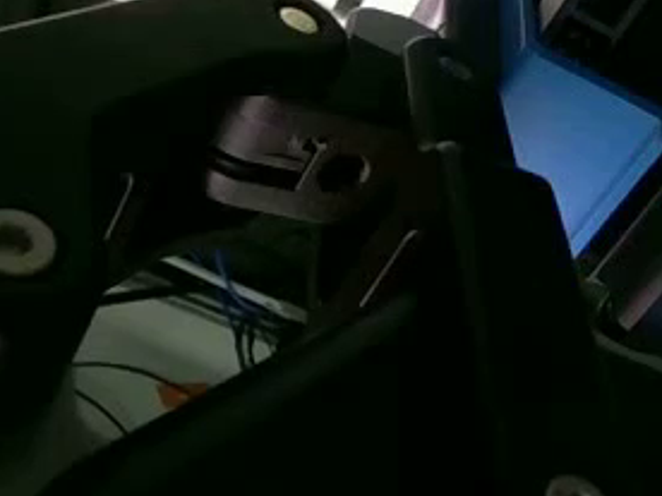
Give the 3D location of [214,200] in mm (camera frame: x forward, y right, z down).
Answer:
(109, -13, -6)

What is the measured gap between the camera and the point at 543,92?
119 mm

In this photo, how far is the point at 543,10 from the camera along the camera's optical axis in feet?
0.400

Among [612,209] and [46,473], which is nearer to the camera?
[46,473]

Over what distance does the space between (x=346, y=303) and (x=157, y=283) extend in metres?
1.244

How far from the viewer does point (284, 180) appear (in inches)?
4.36

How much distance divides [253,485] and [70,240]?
0.076ft

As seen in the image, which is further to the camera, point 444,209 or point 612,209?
point 612,209

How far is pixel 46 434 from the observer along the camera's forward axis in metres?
0.076

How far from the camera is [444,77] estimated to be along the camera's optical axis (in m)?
0.111

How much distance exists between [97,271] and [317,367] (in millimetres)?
19

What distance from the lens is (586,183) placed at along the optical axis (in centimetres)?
12.7

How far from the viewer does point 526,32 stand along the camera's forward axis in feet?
0.395

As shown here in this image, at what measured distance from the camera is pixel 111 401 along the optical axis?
5.136ft

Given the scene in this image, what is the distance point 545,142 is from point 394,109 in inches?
0.97

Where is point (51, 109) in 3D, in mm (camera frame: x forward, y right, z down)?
(86, -24, -12)

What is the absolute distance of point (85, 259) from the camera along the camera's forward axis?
0.075 metres

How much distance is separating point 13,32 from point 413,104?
4.2cm

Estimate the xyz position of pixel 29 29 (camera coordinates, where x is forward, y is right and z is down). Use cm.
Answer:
(9.2, -2.8, -2.1)
